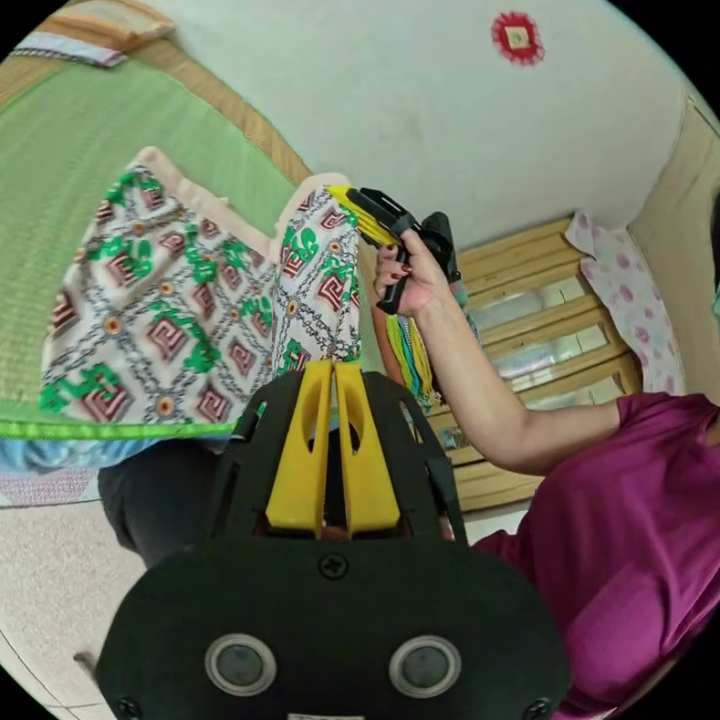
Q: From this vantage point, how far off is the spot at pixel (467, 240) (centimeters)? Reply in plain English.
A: Somewhere near 204.5 centimeters.
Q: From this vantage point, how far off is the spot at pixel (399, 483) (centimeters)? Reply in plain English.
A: Somewhere near 7.0 centimeters.
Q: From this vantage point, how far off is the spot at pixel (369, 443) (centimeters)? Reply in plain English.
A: Somewhere near 8.2 centimeters.
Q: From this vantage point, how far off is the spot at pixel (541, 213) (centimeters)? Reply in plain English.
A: Somewhere near 172.8 centimeters.
